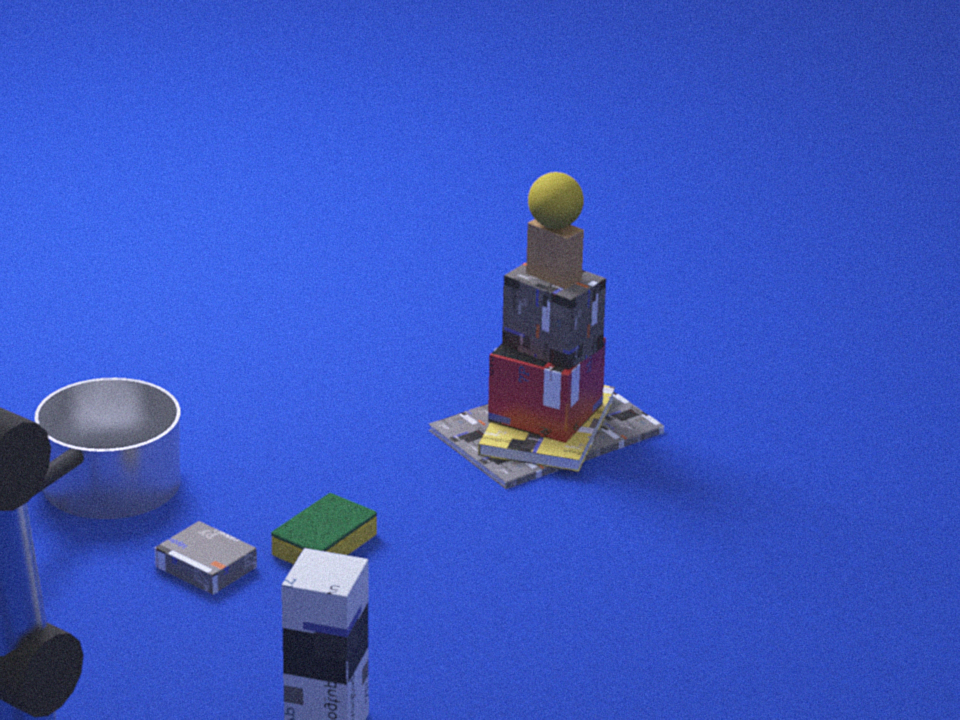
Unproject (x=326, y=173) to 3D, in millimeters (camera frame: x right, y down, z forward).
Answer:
(-225, -273, 4164)

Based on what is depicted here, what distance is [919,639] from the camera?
10.336 feet

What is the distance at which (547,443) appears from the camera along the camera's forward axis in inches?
135.91

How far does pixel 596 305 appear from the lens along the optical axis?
342.0cm

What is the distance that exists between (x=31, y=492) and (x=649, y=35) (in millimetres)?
2219

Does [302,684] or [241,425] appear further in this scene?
[241,425]

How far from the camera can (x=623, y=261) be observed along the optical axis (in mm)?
3935

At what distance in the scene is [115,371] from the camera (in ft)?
11.95

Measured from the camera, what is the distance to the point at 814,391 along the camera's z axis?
3.63m

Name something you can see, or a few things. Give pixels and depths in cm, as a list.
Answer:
- sponge (325, 529): 326.5 cm
- box (555, 254): 337.9 cm

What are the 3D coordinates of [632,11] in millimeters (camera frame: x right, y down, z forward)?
(253, -579, 4728)

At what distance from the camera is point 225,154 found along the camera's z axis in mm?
4215

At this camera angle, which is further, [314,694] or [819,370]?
[819,370]

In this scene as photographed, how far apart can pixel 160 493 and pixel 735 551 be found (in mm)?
678

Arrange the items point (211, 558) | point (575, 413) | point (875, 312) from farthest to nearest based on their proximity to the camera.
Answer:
point (875, 312) > point (575, 413) > point (211, 558)

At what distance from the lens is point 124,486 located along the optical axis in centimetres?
331.8

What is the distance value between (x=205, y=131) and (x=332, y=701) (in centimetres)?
154.9

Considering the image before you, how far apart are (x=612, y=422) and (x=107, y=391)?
24.52 inches
